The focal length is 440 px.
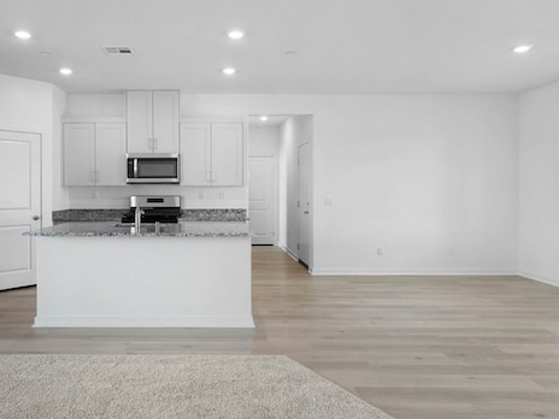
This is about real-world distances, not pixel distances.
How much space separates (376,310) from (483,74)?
311 centimetres

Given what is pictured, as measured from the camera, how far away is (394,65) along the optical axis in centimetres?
495

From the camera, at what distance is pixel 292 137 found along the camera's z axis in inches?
321

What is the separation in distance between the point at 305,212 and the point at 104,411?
4.97m

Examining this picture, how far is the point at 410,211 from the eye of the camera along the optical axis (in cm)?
658

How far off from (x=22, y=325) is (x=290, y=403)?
272 cm

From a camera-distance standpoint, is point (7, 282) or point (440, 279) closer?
point (7, 282)

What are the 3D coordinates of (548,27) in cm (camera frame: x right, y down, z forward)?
(225, -154, 385)

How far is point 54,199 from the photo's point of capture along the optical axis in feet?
18.5

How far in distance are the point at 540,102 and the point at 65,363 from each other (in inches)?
255

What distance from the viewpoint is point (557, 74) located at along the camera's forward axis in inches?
215

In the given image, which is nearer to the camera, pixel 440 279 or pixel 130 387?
pixel 130 387

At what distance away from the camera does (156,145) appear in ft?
19.4

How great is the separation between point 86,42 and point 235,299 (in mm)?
2762

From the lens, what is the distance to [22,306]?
4453 mm

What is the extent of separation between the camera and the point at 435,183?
259 inches

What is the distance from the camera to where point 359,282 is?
19.7ft

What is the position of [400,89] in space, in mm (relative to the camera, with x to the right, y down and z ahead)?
(1654, -1657, 6159)

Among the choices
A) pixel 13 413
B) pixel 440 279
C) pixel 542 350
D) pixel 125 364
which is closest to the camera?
pixel 13 413

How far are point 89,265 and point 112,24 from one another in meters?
2.10

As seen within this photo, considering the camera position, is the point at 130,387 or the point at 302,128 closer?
the point at 130,387

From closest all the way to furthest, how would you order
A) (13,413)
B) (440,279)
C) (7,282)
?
1. (13,413)
2. (7,282)
3. (440,279)

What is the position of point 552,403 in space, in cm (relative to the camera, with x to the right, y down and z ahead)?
(158, 113, 275)
